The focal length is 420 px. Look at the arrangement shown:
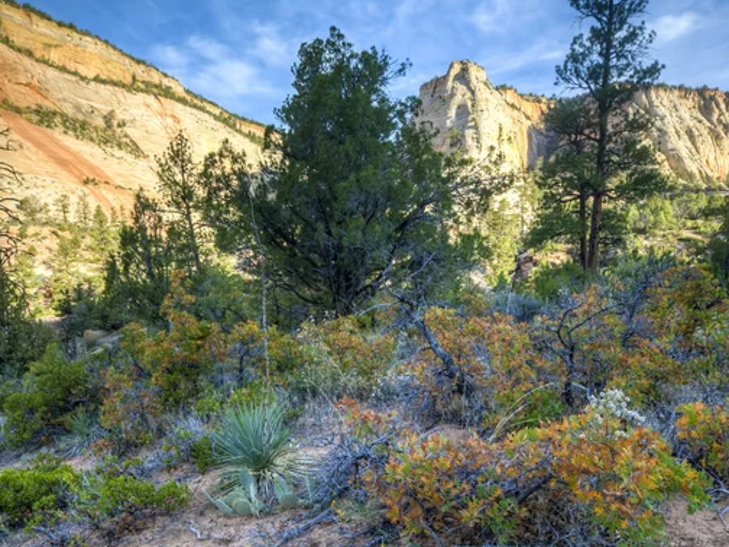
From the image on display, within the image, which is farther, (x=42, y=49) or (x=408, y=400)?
(x=42, y=49)

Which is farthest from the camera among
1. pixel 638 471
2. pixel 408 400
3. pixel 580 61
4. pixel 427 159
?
pixel 580 61

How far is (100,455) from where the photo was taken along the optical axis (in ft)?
13.6

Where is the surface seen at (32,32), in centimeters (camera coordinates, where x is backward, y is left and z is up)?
(-4994, 3846, 2800)

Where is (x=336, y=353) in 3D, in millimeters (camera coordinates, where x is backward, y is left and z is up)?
(-5273, 344, -997)

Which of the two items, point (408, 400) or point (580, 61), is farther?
point (580, 61)

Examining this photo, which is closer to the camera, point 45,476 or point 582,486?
point 582,486

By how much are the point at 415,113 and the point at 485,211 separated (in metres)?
2.91

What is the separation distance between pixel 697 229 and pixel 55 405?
2266 inches

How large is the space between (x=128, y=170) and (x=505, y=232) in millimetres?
37265

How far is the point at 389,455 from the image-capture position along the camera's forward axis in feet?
7.88

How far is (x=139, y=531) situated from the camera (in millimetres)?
2909

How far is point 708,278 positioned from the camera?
12.4ft

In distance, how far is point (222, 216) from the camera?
950 cm

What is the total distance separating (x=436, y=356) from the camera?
3839 millimetres

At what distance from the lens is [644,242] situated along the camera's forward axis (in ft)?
144

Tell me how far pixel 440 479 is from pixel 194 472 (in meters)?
2.51

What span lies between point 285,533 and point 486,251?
27.4 ft

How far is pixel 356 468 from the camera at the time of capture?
2.71 metres

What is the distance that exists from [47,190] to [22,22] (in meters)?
34.1

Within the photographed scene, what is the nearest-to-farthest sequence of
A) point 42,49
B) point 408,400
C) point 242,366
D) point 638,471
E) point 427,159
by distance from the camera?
point 638,471, point 408,400, point 242,366, point 427,159, point 42,49

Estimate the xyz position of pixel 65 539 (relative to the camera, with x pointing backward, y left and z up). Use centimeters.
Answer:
(-291, 200, -178)

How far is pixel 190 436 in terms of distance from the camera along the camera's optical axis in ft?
12.6
